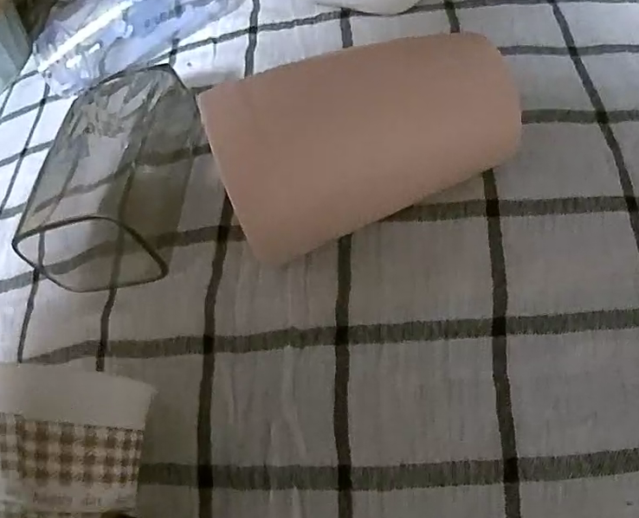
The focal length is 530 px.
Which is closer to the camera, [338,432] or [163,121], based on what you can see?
[338,432]

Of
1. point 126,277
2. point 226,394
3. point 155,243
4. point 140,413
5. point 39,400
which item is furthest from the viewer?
point 126,277

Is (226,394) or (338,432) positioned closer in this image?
(338,432)

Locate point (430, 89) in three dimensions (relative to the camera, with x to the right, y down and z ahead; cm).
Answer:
(3.4, -6.0, 17.7)

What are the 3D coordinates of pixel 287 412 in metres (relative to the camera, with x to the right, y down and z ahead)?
(-0.013, 0.055, 0.190)

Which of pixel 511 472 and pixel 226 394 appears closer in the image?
pixel 511 472

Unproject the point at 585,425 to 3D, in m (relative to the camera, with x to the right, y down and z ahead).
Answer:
(0.090, 0.054, 0.158)

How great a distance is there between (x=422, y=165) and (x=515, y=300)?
0.199ft

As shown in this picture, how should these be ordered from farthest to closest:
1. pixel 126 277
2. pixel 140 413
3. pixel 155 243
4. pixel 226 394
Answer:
1. pixel 126 277
2. pixel 155 243
3. pixel 226 394
4. pixel 140 413

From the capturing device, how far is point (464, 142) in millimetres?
182

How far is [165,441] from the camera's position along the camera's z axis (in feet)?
0.655

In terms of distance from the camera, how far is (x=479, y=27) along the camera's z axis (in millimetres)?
273

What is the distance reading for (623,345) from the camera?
0.167m

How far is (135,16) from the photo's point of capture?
306mm

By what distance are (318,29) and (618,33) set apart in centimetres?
17.0

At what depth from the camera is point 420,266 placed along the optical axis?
20.5 cm

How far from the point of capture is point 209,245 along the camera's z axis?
23.9 cm

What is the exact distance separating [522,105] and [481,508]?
0.183 metres

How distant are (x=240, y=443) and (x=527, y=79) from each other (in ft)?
0.694

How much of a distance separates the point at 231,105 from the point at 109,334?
0.121 metres

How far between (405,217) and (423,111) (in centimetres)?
5.4

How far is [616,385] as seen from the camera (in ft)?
0.528

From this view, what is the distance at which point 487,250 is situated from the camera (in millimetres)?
201
